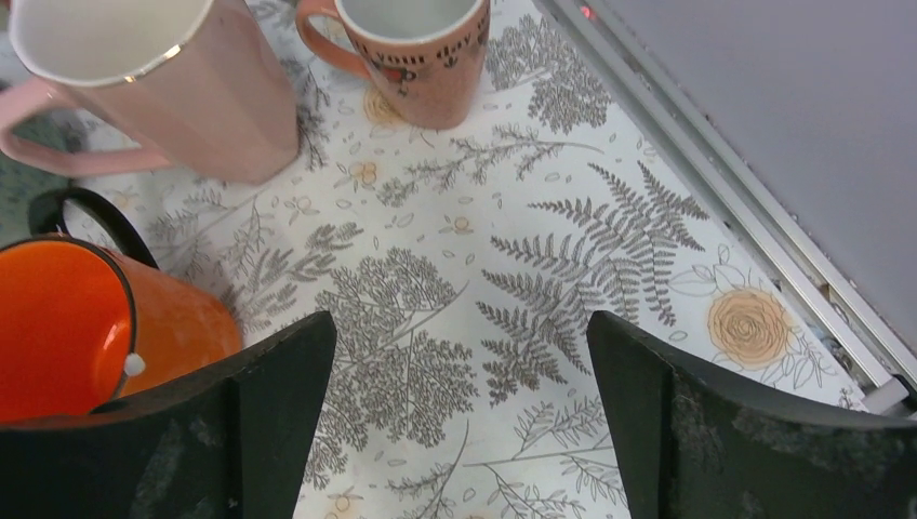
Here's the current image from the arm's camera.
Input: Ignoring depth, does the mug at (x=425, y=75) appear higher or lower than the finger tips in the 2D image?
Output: Higher
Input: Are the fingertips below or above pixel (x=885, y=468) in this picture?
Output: Above
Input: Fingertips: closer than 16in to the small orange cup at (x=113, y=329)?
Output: Yes
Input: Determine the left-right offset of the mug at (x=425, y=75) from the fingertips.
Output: 0.7in left
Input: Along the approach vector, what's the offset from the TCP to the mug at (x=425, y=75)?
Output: 4.9in
